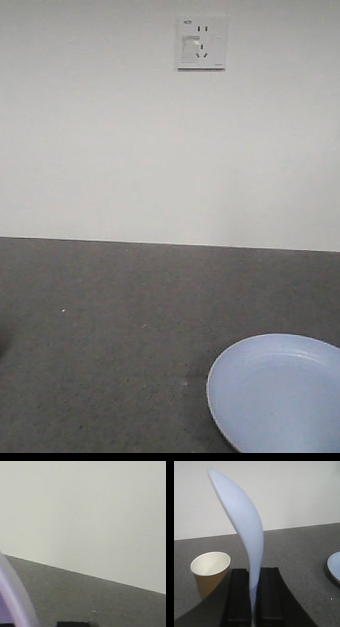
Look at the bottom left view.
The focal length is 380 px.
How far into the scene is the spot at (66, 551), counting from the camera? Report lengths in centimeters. About 82.3 centimeters.
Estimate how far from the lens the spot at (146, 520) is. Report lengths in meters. About 0.757 meters.
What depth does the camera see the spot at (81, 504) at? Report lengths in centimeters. About 78.3 centimeters.
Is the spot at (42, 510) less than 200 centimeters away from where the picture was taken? Yes.
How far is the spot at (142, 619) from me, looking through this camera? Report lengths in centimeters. About 67.8 centimeters.
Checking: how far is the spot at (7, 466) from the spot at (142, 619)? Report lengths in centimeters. About 41.9 centimeters.
